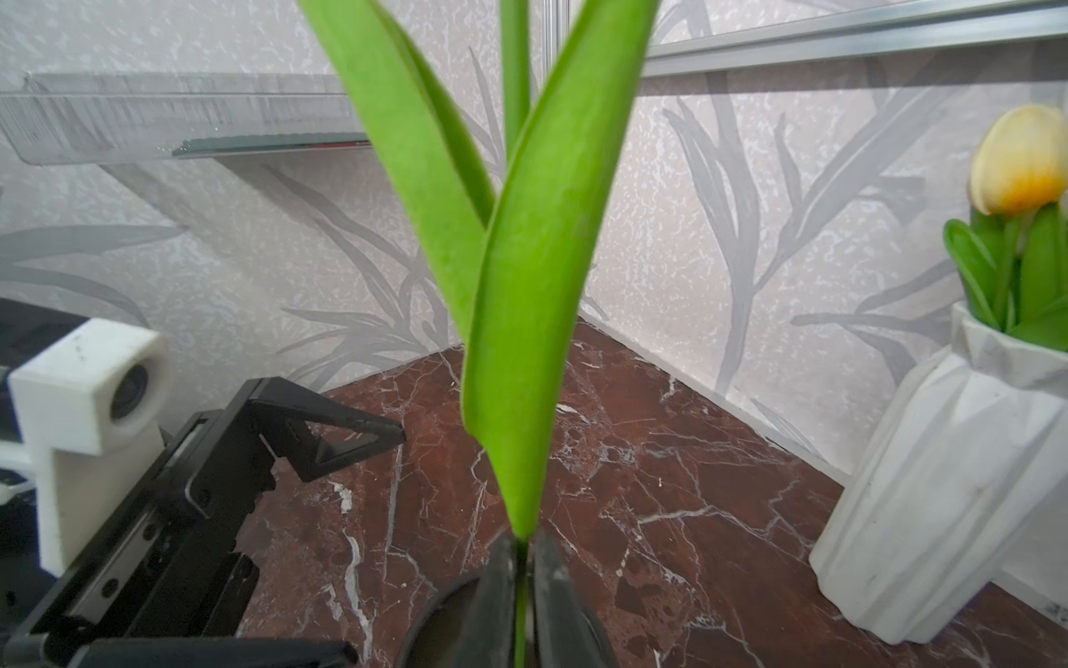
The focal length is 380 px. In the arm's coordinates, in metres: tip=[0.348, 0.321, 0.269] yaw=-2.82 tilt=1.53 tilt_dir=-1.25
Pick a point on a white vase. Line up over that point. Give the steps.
White vase: at (965, 455)
Where the gripper would land: (516, 551)
Error right in the image ≈ 0.254 m
Error up in the image ≈ 0.096 m
Image right, in the arm's axes = (cos(yaw), sin(yaw)) = (cos(-2.82), sin(-2.82)) = (-0.949, -0.316)
Image up, in the arm's axes = (-sin(yaw), cos(yaw)) = (0.316, -0.949)
Move = error right × image right + error up × image up = 0.254 × (-0.949, -0.316) + 0.096 × (0.316, -0.949) = (-0.211, -0.171) m
New position = tip + move = (0.348, 0.321) + (-0.211, -0.171) = (0.137, 0.150) m
Length of the move = √((-0.211)² + (-0.171)²) = 0.272 m
Lined up already (within 0.02 m)? 0.272 ≥ 0.02, so no
